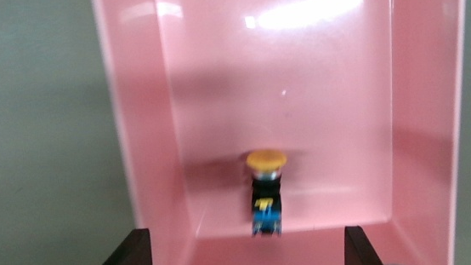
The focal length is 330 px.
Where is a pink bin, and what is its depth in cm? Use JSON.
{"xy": [293, 30], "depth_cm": 31.1}
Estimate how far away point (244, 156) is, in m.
0.34
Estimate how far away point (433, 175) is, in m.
0.27
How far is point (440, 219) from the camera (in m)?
0.26
